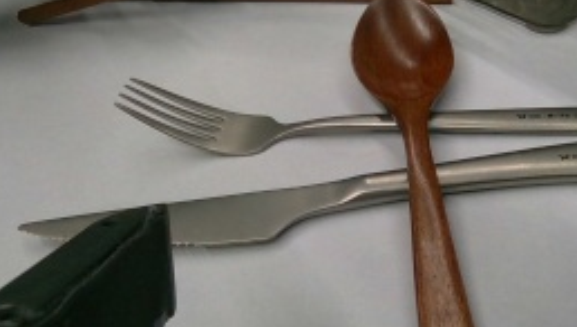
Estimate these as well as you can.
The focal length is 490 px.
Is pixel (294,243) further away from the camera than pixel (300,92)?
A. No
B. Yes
A. No
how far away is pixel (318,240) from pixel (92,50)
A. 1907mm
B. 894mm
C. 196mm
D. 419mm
C. 196mm
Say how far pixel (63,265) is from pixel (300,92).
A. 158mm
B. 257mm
A. 158mm
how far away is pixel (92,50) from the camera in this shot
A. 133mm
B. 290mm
B. 290mm
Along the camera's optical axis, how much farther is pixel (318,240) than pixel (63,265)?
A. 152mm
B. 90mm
B. 90mm
